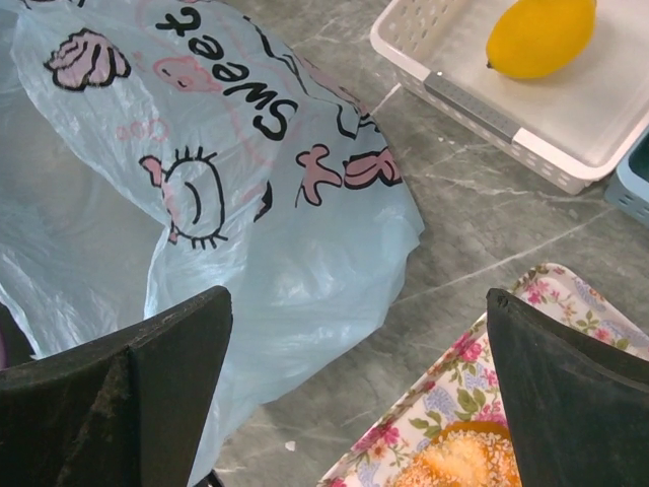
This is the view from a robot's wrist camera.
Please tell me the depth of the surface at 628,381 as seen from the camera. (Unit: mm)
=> Roughly 66 millimeters.
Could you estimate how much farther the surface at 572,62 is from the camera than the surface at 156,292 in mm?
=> Roughly 84 millimeters.
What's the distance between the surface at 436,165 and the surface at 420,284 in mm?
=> Roughly 109 millimeters.
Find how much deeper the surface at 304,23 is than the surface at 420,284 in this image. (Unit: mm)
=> Roughly 89 millimeters.
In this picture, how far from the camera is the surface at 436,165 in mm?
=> Roughly 392 millimeters.
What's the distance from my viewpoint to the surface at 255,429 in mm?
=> Roughly 409 millimeters.
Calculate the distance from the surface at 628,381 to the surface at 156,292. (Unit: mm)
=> Roughly 260 millimeters.
